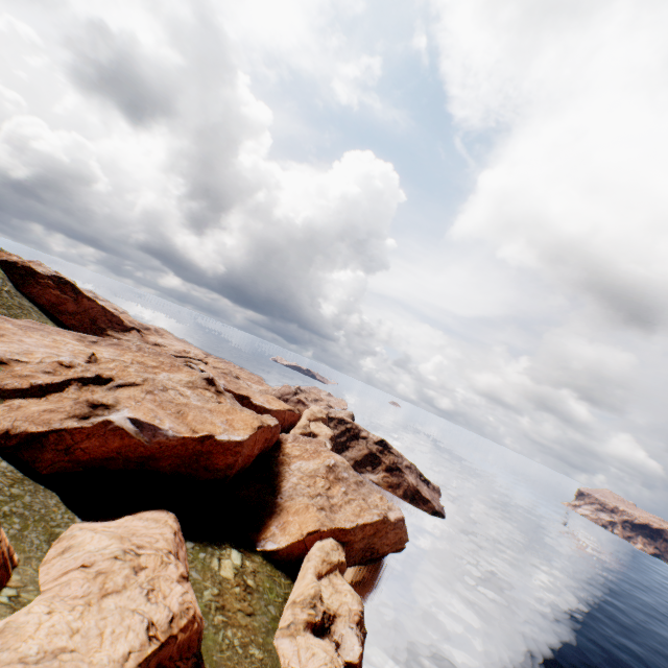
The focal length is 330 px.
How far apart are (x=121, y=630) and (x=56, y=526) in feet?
36.3

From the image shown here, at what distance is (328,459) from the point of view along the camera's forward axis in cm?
5641

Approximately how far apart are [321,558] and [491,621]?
1175 inches

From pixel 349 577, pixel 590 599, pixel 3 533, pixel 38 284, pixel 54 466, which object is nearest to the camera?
pixel 3 533

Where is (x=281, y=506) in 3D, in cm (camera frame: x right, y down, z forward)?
(-697, 2284, 4416)

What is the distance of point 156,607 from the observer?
62.5 ft

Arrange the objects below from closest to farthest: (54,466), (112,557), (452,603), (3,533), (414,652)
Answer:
(3,533) < (112,557) < (54,466) < (414,652) < (452,603)

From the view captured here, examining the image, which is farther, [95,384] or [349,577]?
[349,577]

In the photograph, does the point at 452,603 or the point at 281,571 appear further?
the point at 452,603

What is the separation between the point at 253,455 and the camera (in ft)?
158

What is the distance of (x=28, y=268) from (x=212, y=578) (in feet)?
206

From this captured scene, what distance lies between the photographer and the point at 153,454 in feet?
111

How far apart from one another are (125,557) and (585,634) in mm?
71369

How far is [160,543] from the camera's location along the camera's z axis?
2469 cm

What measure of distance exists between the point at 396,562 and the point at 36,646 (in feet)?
155

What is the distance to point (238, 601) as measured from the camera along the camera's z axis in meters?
28.6

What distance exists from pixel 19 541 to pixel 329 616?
2480 centimetres

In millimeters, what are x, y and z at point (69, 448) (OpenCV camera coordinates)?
(-22491, 9715, 28391)

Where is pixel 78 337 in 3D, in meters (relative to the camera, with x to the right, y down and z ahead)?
(-40.57, 0.58, 53.09)

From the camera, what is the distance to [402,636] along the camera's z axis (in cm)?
3650

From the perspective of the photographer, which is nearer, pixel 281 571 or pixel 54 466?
pixel 54 466

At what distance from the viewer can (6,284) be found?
54344mm

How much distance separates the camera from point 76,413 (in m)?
30.2
